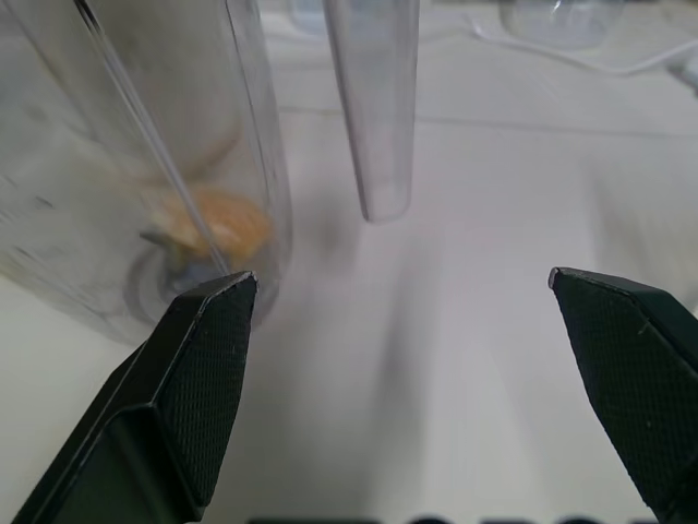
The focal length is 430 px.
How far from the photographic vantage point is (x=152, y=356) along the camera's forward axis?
0.209 ft

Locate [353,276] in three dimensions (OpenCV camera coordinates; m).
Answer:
(0.006, 0.008, 0.222)

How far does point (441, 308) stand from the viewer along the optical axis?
209 mm

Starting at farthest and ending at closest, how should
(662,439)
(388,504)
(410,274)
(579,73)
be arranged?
(579,73)
(410,274)
(388,504)
(662,439)

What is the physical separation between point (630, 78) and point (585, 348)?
375 millimetres

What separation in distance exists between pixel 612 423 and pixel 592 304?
0.022 m

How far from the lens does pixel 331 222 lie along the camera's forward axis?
0.799 feet

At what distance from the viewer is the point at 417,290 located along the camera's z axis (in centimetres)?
21.6

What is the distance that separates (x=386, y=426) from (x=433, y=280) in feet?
0.259

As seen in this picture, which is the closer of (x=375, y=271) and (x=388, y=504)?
(x=388, y=504)

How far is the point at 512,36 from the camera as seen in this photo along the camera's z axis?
1.318 feet

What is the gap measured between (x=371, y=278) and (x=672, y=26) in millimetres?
427

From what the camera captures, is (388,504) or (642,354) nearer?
(642,354)

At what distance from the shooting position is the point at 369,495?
158 mm

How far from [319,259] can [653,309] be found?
6.69 inches

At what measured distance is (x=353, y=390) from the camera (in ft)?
0.600

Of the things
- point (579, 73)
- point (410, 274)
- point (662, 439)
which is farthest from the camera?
point (579, 73)

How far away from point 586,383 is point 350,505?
0.105 meters

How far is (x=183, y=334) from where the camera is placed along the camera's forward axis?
6.8cm

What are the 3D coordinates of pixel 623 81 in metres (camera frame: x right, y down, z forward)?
(0.235, -0.151, 0.356)

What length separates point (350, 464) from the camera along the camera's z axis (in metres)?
0.164

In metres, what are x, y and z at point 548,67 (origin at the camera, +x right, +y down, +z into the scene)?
(0.179, -0.169, 0.372)
